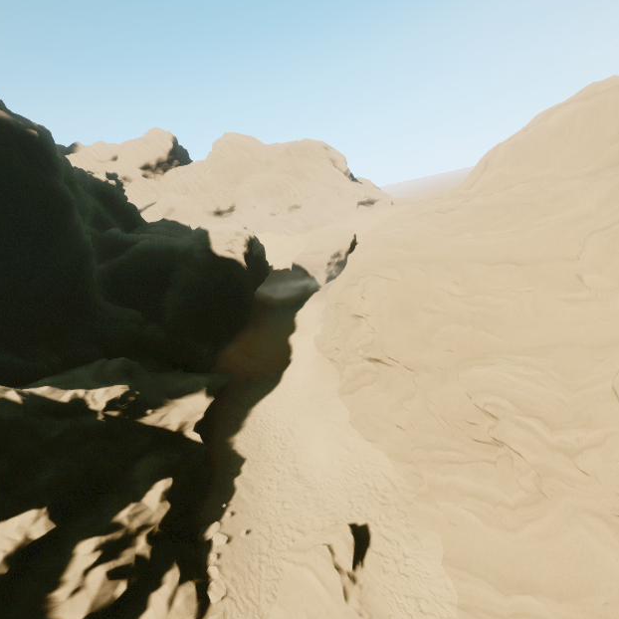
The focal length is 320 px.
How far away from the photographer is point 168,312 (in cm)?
3083

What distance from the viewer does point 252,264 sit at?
3964 centimetres

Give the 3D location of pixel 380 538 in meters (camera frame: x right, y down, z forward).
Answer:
(3.11, 10.05, 13.98)

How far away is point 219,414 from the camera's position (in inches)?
942

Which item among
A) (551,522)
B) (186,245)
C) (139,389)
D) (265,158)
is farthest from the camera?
(265,158)

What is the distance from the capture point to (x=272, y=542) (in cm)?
1499

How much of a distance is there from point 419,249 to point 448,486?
1141 centimetres

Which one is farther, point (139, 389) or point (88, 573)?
point (139, 389)

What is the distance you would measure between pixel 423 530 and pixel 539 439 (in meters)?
6.61

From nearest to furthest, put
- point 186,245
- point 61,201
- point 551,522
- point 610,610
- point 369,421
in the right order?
point 610,610 < point 551,522 < point 369,421 < point 61,201 < point 186,245

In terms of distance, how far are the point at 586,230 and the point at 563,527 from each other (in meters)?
11.0

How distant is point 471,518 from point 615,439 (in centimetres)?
594

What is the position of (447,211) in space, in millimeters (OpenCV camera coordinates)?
(8306, -5919, 19275)

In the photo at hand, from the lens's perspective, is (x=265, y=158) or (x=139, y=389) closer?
(x=139, y=389)

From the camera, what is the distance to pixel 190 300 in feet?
102

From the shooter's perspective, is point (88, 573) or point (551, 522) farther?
point (88, 573)

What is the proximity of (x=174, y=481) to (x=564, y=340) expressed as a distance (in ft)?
61.3

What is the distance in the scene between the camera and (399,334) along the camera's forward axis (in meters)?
16.5

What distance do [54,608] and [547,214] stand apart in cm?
2394

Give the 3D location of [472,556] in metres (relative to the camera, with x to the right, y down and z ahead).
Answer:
(5.93, 9.02, 11.66)

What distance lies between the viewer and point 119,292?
3206 centimetres

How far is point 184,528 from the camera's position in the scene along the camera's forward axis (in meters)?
15.3

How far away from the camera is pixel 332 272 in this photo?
44.5 m
